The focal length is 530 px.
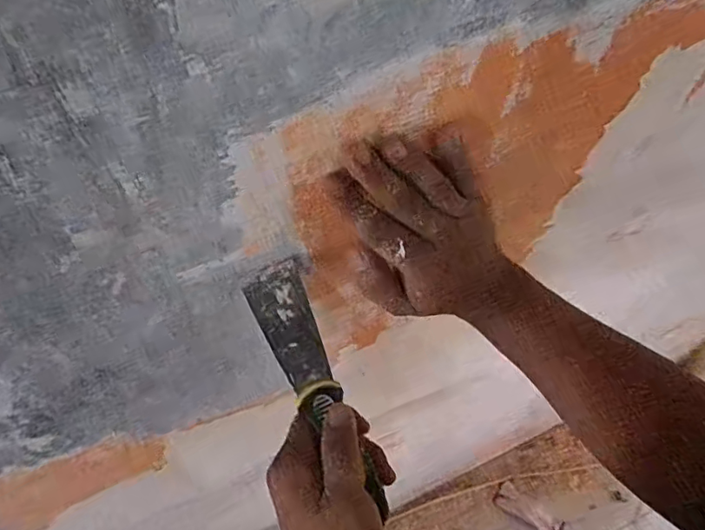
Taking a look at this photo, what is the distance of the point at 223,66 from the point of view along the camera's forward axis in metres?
0.218

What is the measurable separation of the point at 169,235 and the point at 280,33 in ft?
0.409

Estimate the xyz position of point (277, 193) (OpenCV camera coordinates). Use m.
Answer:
(-0.042, -0.040, 0.294)

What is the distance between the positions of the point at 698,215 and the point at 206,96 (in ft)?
3.001

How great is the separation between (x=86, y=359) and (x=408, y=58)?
268 millimetres

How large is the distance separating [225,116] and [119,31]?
5.8 centimetres

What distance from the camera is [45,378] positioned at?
0.338 m

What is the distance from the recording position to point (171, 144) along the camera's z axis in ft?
0.780

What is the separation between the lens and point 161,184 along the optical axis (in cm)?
25.3

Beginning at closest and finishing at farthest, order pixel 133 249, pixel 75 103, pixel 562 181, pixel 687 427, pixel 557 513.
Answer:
pixel 75 103
pixel 133 249
pixel 687 427
pixel 562 181
pixel 557 513

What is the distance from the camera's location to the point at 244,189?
10.98 inches

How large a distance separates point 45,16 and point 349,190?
0.542 ft

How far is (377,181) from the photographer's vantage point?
29.7 cm

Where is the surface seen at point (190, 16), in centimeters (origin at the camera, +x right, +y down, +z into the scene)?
(-6.1, -9.3, 19.7)

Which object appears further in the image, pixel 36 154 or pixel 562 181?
pixel 562 181

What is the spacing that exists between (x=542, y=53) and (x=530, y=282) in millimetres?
167

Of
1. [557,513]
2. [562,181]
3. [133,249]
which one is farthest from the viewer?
[557,513]

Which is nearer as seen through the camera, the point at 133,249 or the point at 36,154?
the point at 36,154

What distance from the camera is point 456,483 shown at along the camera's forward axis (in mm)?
1400

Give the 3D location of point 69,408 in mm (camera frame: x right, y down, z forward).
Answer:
(-203, 103, 380)

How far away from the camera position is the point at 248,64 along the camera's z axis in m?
0.222

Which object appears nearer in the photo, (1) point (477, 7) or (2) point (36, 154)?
(2) point (36, 154)

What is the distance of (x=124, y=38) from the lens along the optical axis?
0.192m
